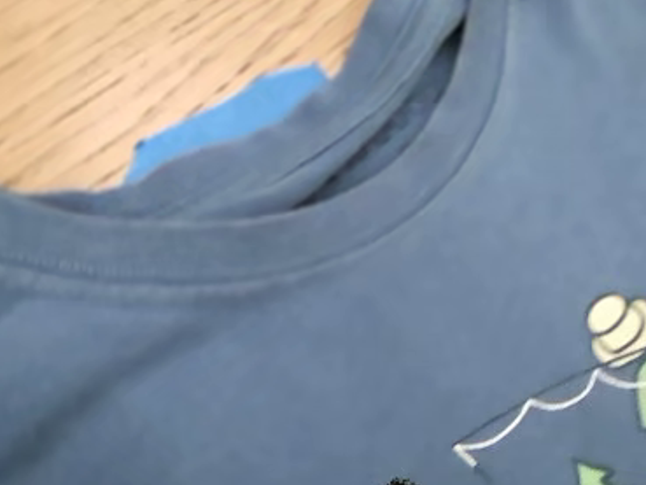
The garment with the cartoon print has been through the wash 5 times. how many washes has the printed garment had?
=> It has been washed 5 times.
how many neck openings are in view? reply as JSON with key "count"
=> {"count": 1}
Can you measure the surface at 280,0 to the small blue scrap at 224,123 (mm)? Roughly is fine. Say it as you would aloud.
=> Forty-six millimetres.
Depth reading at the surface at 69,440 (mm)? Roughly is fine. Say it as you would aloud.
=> One hundred forty millimetres.
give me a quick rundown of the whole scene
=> A blue-grey crew-neck garment lies on a light wood-grain surface, with its neckline running across the upper left. Part of a cartoon print shows at the right edge, including a cream-colored rounded shape and a white wavy line. A flat bright blue piece of something pokes out from behind the collar.
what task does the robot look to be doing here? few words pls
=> Probably handling or folding laundry
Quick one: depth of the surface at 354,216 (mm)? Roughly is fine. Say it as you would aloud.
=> One hundred seventy millimetres.
